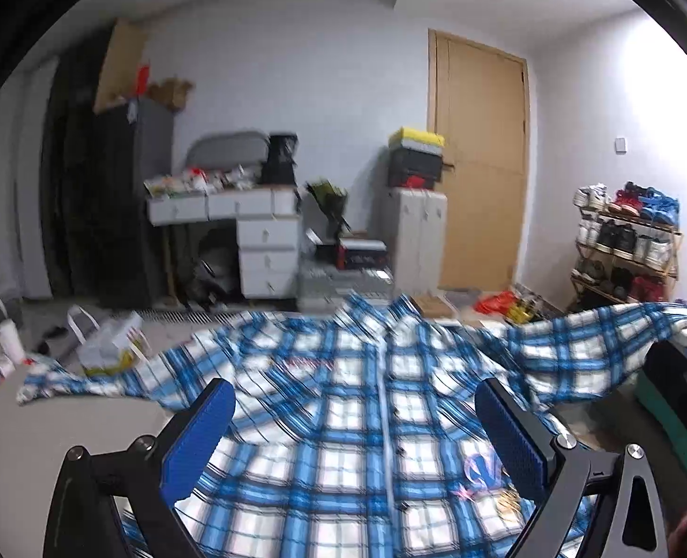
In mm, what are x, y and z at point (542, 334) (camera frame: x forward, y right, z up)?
(475, 394, -105)

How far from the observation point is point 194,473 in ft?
0.221

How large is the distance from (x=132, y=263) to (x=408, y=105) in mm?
2143

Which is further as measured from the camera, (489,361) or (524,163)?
(524,163)

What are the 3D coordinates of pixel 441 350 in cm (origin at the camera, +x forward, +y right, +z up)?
(54.0, 19.3, -14.0)

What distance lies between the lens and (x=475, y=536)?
0.182 meters

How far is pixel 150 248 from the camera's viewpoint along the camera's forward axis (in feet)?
5.134

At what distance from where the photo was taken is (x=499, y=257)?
2.175 metres

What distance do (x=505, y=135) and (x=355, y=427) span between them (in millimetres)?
2391

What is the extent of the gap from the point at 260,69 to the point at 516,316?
7.942 feet

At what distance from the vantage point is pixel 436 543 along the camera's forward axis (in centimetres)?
18.2

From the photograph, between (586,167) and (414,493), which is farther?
(586,167)

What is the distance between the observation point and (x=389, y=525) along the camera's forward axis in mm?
215

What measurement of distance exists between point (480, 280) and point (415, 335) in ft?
6.316

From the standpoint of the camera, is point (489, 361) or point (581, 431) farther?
point (489, 361)

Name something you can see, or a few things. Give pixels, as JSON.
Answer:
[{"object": "tabletop", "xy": [63, 431]}]

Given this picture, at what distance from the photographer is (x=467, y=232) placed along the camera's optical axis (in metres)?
2.102

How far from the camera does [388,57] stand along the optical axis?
166.3 cm
